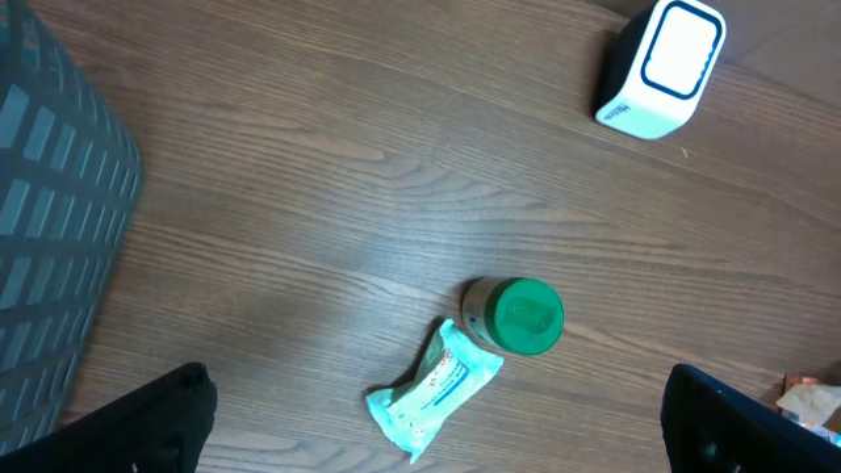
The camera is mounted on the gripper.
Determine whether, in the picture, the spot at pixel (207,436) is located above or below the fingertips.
Below.
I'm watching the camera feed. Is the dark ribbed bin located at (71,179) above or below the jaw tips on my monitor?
Above.
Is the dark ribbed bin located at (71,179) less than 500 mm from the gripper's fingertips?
Yes.
